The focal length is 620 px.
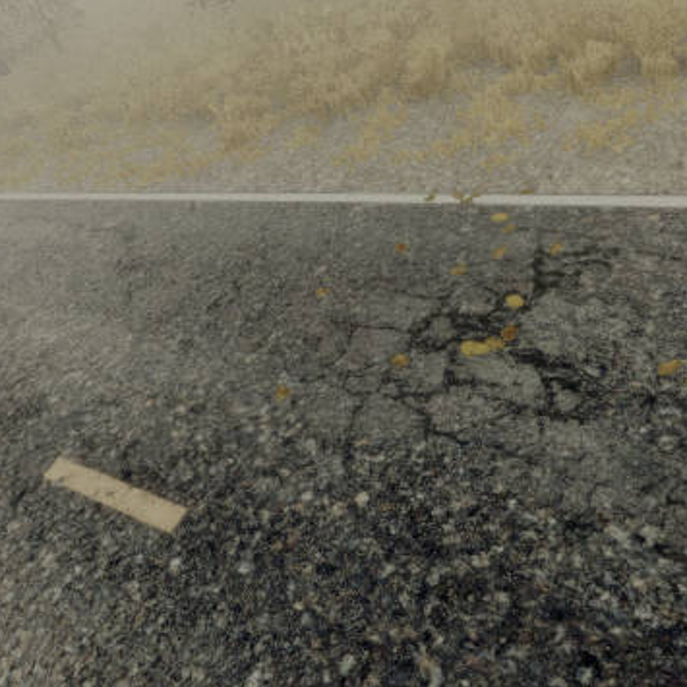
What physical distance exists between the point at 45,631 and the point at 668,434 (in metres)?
3.80

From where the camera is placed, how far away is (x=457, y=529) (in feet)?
11.1

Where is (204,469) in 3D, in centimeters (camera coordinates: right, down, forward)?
(-91, 83, 449)

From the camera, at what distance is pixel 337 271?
5613 mm

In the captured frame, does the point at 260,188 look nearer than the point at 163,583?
No

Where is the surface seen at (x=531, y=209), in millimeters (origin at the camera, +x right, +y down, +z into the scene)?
(1670, -1188, 5221)

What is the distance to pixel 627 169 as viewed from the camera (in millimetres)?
5314

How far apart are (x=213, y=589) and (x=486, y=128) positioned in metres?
5.37

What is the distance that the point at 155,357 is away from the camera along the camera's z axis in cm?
571

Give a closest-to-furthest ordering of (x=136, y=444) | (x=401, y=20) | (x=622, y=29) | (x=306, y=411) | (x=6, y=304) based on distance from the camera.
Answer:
(x=306, y=411), (x=136, y=444), (x=622, y=29), (x=6, y=304), (x=401, y=20)

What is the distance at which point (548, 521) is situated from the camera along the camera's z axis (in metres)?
3.19

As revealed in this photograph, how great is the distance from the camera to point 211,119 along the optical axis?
35.0 feet

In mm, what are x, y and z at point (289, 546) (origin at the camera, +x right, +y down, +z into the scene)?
(-283, 1153, 3765)

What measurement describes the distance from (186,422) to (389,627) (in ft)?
7.74

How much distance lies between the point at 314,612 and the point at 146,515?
1.53m

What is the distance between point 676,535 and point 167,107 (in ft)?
34.8

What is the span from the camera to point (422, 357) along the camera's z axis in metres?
4.40

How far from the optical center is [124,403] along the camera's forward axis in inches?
212

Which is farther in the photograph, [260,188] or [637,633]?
[260,188]

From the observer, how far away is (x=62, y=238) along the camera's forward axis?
8608 millimetres

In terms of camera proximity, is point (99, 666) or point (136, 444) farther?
point (136, 444)

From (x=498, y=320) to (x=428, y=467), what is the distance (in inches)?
49.5

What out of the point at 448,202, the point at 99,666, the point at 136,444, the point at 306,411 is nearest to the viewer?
the point at 99,666
